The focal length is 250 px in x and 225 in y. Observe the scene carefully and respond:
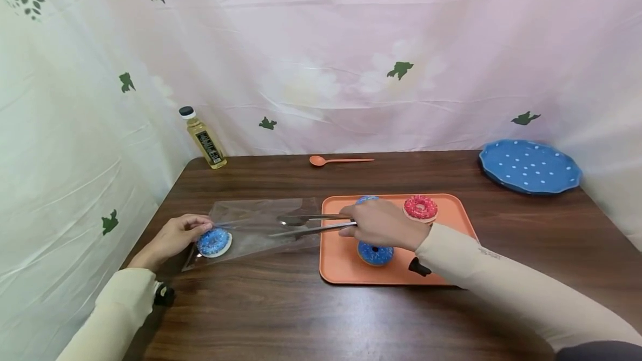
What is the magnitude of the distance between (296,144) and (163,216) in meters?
0.400

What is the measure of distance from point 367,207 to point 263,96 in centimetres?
38.7

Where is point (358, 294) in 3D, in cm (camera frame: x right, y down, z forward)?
(6.5, 22.3, 44.3)

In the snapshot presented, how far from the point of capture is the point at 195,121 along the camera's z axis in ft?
1.997

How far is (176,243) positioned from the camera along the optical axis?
458 mm

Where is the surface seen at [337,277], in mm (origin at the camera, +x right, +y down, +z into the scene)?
(30, 198, 459)

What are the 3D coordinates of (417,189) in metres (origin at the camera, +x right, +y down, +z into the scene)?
(0.232, 0.023, 0.608)

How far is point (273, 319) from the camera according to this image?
0.430m

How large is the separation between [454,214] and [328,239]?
0.874 ft

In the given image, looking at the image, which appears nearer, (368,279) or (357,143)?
(368,279)

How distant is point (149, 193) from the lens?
0.601 m

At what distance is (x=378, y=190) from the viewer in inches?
24.16

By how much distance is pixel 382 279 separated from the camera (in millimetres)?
439

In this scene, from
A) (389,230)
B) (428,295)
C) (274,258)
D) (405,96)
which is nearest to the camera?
(389,230)

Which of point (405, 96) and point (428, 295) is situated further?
point (405, 96)

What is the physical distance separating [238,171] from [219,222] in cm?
20.5

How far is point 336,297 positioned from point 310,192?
0.270 m

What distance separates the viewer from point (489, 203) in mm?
569

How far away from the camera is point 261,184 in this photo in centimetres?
65.3

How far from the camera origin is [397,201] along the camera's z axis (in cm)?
54.7

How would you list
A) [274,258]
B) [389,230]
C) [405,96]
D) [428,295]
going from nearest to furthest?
[389,230] < [428,295] < [274,258] < [405,96]

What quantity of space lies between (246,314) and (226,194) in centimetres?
32.0

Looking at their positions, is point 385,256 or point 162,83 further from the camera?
point 162,83
